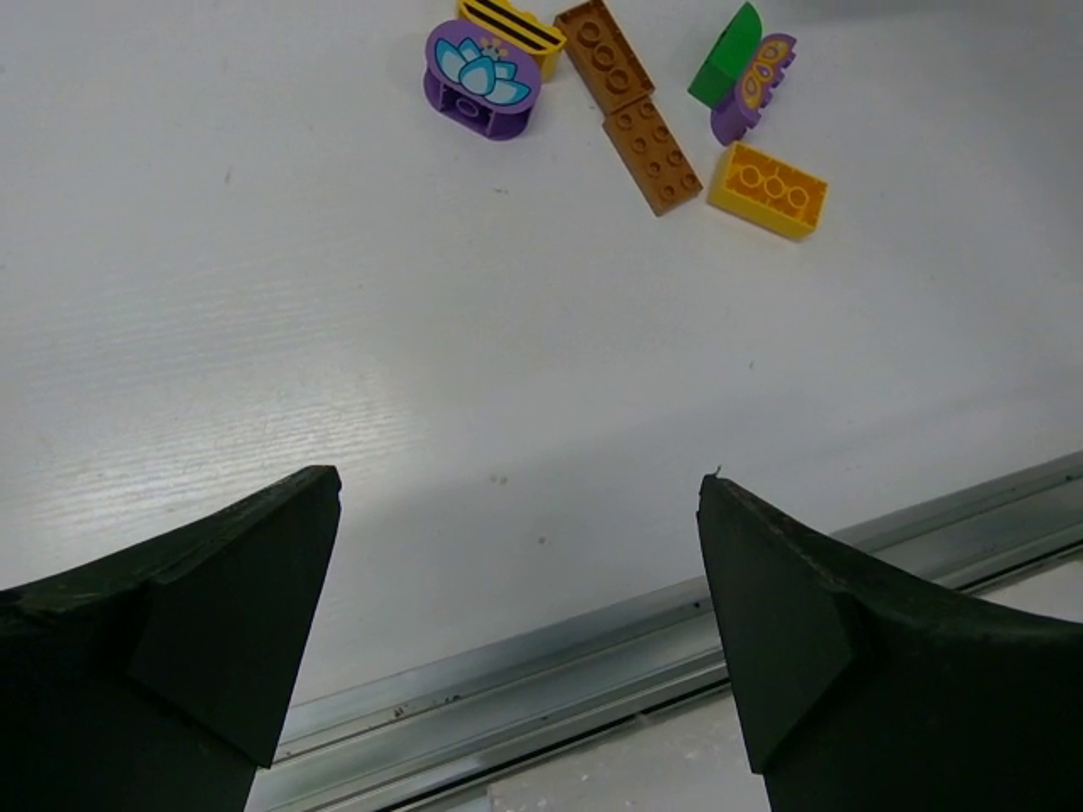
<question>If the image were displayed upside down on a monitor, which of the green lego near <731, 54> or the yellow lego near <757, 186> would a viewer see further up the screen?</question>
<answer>the yellow lego</answer>
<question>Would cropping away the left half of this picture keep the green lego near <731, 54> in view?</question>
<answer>yes</answer>
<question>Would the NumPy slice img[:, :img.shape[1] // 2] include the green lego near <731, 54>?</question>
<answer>no</answer>
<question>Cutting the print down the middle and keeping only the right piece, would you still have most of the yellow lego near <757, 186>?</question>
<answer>yes</answer>
